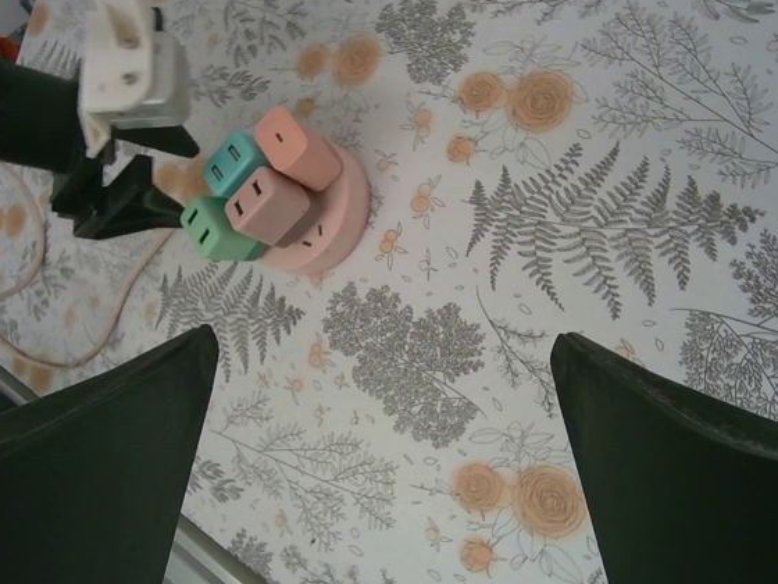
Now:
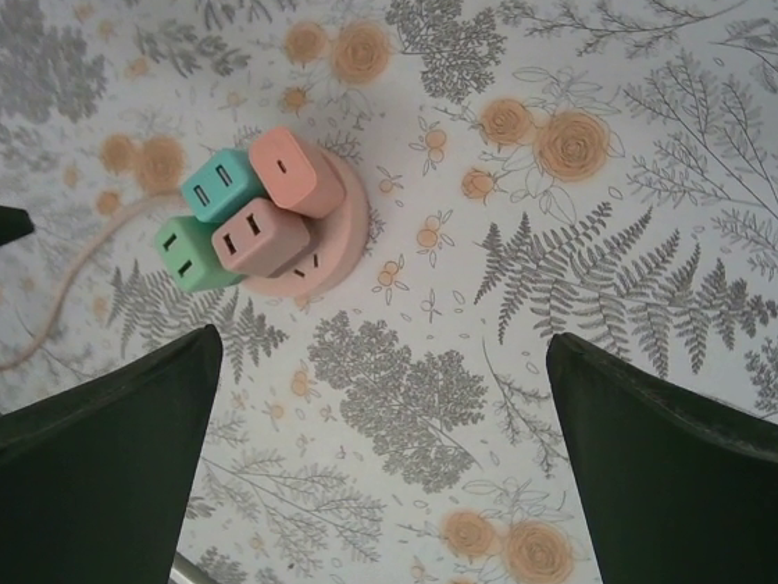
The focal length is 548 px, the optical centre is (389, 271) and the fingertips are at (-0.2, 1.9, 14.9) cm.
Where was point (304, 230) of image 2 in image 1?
[304, 196]
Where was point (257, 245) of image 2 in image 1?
[260, 204]
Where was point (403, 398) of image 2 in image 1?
[408, 356]
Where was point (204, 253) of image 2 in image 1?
[219, 221]
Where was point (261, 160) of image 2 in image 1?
[263, 135]
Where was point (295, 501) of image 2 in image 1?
[315, 472]
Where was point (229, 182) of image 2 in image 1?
[238, 157]
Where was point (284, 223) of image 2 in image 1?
[283, 185]
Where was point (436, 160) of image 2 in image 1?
[424, 135]
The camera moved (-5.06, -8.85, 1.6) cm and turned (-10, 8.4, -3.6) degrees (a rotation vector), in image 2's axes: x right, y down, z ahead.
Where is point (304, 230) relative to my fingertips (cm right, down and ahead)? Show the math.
Match in image 1: (304, 196)
Lens distortion: small
Without the rotation = (304, 196) rotated by (10, -8.4, 3.6) degrees = (222, 82)
Parallax in y = 82 - 230 = -148 px
Pixels from centre = 82 - 271 = -189 px
Depth = (focal length * move down - pixels from centre * move ahead) / parallax = (548 * (-8.85) - (-189) * 1.6) / (-148) = (-4849.8 - (-302.4)) / (-148) = -4547.4 / (-148) = 30.7 cm
Right of the camera = (x - centre x) * depth / focal length = (304 - 389) * 30.7 / 548 = -4.8 cm
Down from the camera = (y - centre y) * depth / focal length = (230 - 271) * 30.7 / 548 = -2.3 cm
From the fingertips = (right, down, depth) - fingertips = (-4.8, -2.3, 30.7) - (-0.2, 1.9, 14.9) = (-4.6, -4.2, 15.8) cm
If I closed now, would that point be between the fingertips? no
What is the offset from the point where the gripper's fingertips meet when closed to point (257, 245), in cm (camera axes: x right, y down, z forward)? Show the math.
Match in image 1: (260, 204)
Lens distortion: small
Without the rotation = (260, 204) rotated by (10, -8.4, 3.6) degrees = (172, 86)
Parallax in y = 86 - 245 = -159 px
Pixels from centre = 86 - 271 = -185 px
Depth = (focal length * move down - pixels from centre * move ahead) / parallax = (548 * (-8.85) - (-185) * 1.6) / (-159) = (-4849.8 - (-296)) / (-159) = -4553.8 / (-159) = 28.6 cm
Right of the camera = (x - centre x) * depth / focal length = (257 - 389) * 28.6 / 548 = -6.9 cm
Down from the camera = (y - centre y) * depth / focal length = (245 - 271) * 28.6 / 548 = -1.4 cm
From the fingertips = (right, down, depth) - fingertips = (-6.9, -1.4, 28.6) - (-0.2, 1.9, 14.9) = (-6.7, -3.3, 13.7) cm
If I closed now, would that point be between the fingertips? no
